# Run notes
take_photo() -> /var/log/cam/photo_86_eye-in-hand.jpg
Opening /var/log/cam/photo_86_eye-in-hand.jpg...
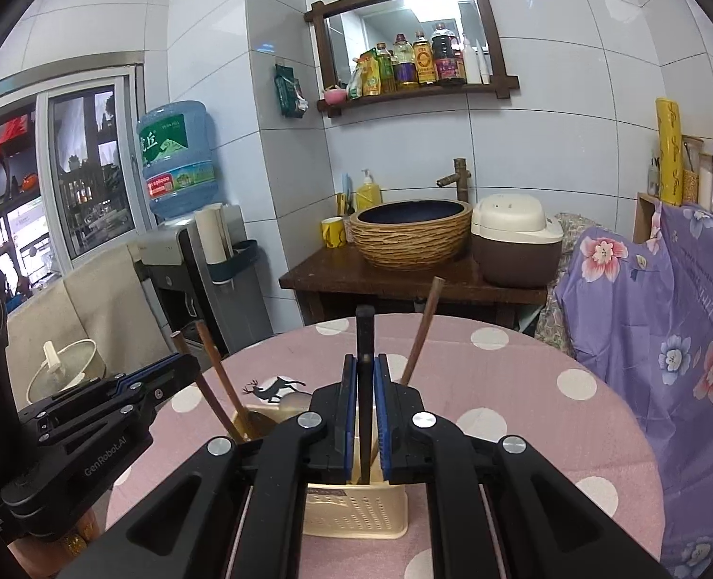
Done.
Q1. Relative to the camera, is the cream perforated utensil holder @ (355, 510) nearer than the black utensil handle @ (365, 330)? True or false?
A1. False

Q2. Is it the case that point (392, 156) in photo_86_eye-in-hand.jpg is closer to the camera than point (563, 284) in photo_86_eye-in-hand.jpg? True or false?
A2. False

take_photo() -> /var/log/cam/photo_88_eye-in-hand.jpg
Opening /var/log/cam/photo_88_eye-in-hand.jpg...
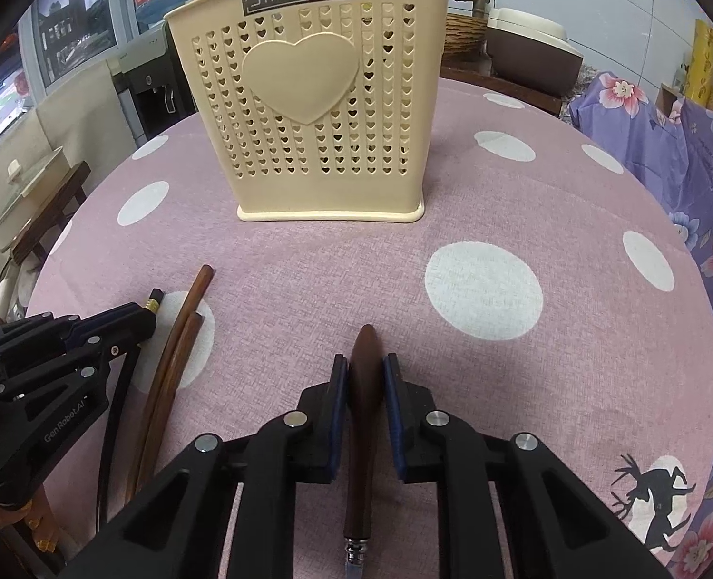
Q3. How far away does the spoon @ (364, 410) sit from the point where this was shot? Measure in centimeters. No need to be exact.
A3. 11 centimeters

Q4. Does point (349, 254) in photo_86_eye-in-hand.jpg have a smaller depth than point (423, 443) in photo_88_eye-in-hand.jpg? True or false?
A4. False

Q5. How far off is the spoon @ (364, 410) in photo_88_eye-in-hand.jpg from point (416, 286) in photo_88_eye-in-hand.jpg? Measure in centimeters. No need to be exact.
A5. 7 centimeters

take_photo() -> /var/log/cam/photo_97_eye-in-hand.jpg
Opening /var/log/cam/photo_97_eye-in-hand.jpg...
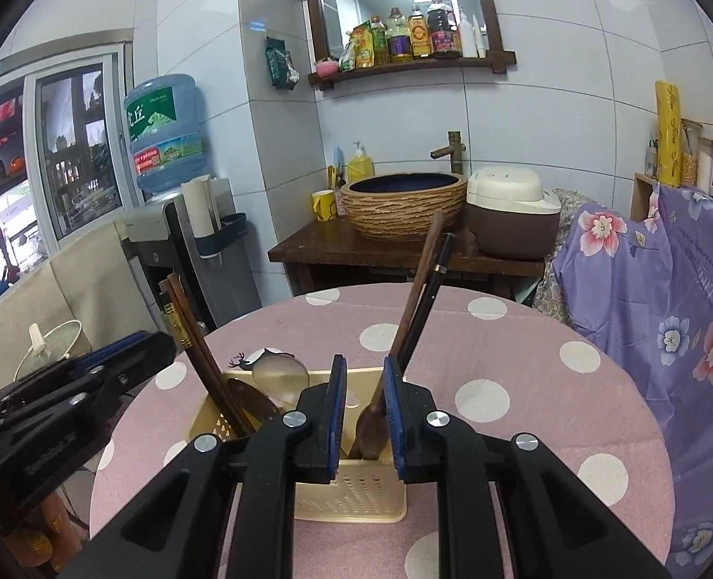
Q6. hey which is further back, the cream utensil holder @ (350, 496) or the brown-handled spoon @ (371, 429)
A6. The cream utensil holder

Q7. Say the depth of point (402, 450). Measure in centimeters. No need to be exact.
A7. 7 centimeters

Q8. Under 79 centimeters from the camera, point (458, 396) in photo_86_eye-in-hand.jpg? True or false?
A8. True

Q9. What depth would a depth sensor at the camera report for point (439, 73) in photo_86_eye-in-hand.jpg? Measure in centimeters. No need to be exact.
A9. 73 centimeters

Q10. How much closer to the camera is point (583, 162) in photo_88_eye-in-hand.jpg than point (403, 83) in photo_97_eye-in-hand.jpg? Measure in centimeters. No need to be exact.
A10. 62 centimeters

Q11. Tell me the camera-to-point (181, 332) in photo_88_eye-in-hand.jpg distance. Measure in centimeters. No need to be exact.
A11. 14 centimeters

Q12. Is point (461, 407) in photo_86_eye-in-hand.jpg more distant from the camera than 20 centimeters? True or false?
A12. True

